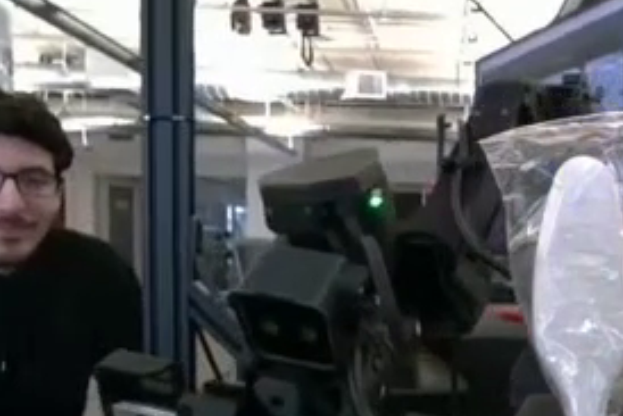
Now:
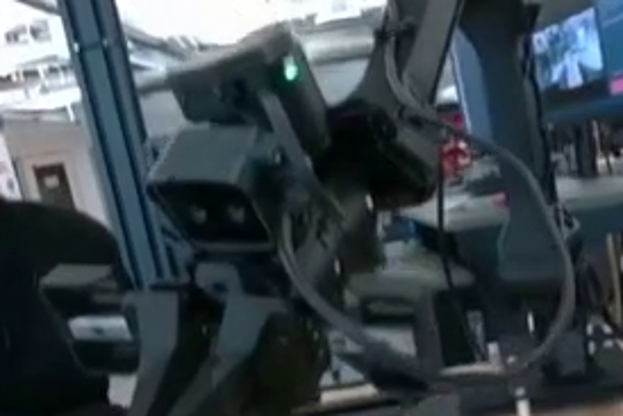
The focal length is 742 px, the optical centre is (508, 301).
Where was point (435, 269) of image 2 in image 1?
[431, 369]
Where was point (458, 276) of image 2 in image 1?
[460, 384]
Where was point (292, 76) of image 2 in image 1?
[376, 204]
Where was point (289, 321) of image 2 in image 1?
out of view
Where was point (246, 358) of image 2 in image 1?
out of view
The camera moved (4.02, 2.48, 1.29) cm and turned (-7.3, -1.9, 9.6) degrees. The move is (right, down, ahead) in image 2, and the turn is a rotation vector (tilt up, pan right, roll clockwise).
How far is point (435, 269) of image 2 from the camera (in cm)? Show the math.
Match in image 1: (431, 369)
Lens distortion: small
With the camera's turn undone = (431, 369) rotated by (7.3, 1.9, -9.6) degrees = (460, 284)
Shift in x = 460 - 435 = 25 px
Pixels from centre = 460 - 508 = -48 px
Depth = (focal length × move right - pixels from centre × move ahead) / shift = (742 × 4.02 - (-48) × 1.29) / 25 = (2982.84 - (-61.92)) / 25 = 3044.76 / 25 = 121.8 cm
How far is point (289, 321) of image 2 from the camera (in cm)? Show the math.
Match in image 1: out of view, so can't triangulate
Estimated depth ≈ 31.1 cm
